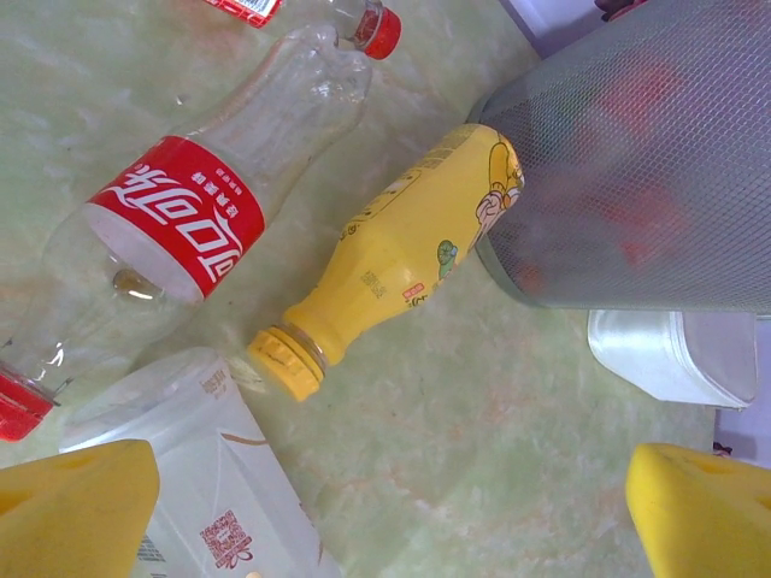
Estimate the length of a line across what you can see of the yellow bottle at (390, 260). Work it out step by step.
Actual span ≈ 6.3 cm
Edges: (350, 221), (427, 297)
Span in pixels = √((427 − 350)² + (297 − 221)²) = 108 px
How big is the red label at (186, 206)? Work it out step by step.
Actual span ≈ 5.7 cm
Edges: (134, 163), (242, 253)
Span in pixels = √((242 − 134)² + (253 − 163)²) = 141 px
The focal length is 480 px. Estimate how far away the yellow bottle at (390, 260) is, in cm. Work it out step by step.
Distance = focal length × actual span / span in pixels = 480 × 6.3 / 108 = 28.0 cm
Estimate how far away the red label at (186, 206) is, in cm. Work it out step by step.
Distance = focal length × actual span / span in pixels = 480 × 5.7 / 141 = 19.4 cm
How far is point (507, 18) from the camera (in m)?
0.457
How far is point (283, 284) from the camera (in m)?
0.283
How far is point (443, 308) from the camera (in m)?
0.367
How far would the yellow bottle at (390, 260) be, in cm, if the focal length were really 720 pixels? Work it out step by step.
Distance = focal length × actual span / span in pixels = 720 × 6.3 / 108 = 42.0 cm
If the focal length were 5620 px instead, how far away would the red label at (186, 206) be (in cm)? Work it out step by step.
Distance = focal length × actual span / span in pixels = 5620 × 5.7 / 141 = 227.2 cm
